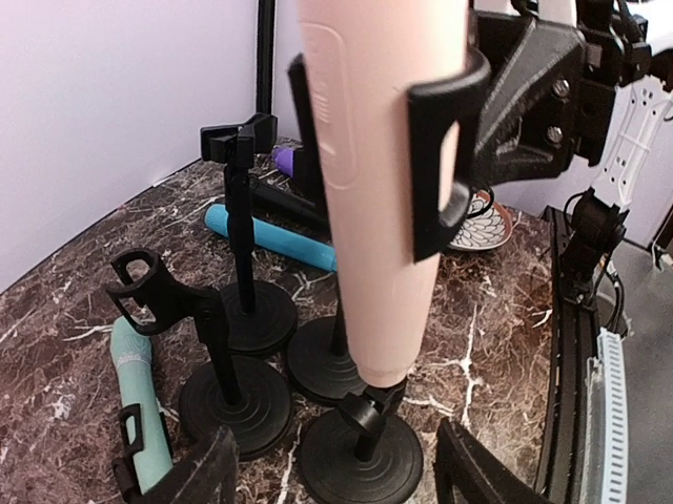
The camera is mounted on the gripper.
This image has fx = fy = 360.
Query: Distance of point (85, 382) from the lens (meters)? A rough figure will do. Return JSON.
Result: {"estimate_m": 0.31}
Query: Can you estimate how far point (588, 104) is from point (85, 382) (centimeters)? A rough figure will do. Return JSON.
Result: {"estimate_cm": 47}
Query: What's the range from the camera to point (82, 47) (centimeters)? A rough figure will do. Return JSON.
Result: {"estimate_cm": 40}
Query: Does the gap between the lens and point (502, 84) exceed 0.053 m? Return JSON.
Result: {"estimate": true}
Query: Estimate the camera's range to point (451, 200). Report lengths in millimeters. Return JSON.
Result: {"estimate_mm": 84}
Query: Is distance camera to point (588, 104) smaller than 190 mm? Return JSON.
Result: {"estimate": true}
